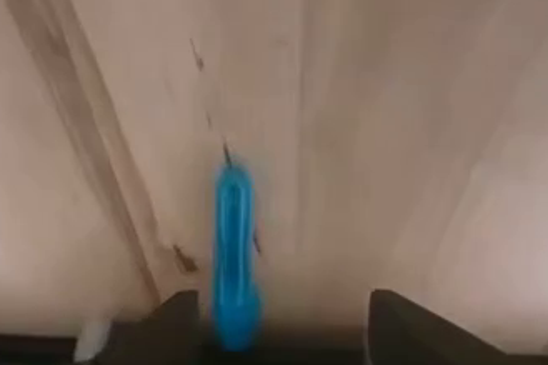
How far do the arm's fingertips sit from the blue marker near <234, 252>? Roughly is fine.
Answer: About 0.05 m.
